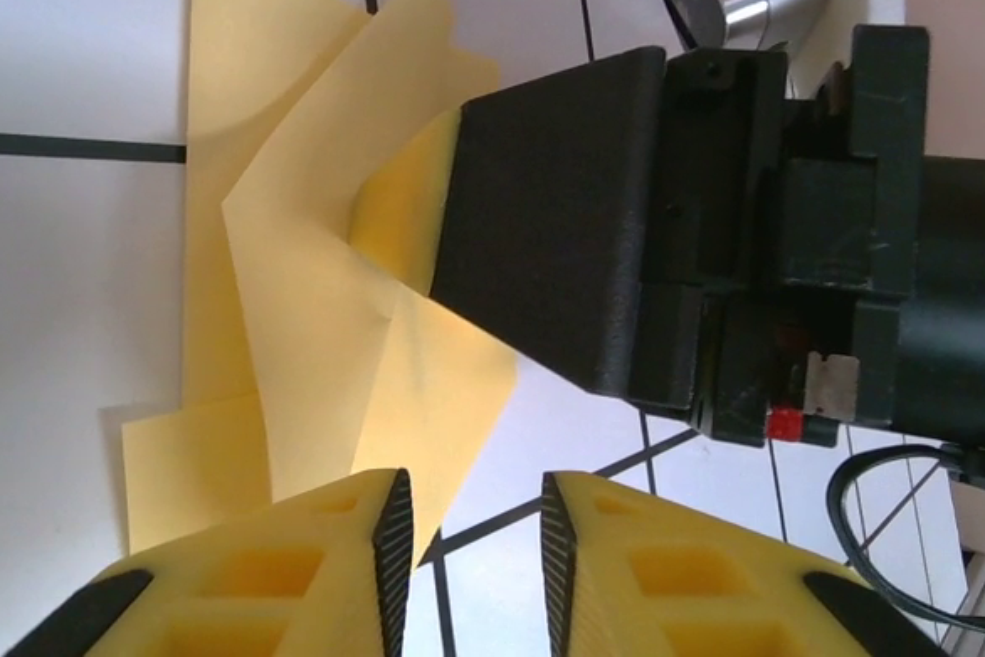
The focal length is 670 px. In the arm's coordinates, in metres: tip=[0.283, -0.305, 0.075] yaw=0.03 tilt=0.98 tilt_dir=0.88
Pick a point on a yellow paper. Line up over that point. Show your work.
Yellow paper: pixel (195, 462)
Going straight down, the gripper lands at: (255, 467)
Offset right in the picture ≈ -0.013 m
Offset up in the picture ≈ 0.001 m
Picture right, in the arm's axes = (cos(yaw), sin(yaw)) = (cos(0.03), sin(0.03)) = (1.000, 0.030)
Picture up, in the arm's axes = (-sin(yaw), cos(yaw)) = (-0.030, 1.000)
Move = offset right * picture right + offset up * picture up = -0.013 * (1.000, 0.030) + 0.001 * (-0.030, 1.000) = (-0.013, 0.001) m
New position = tip + move = (0.283, -0.305) + (-0.013, 0.001) = (0.270, -0.304) m
Length of the move = sqrt((-0.013)^2 + 0.001^2) = 0.013 m
Already lined up (within 0.02 m)? 0.013 < 0.02, so yes
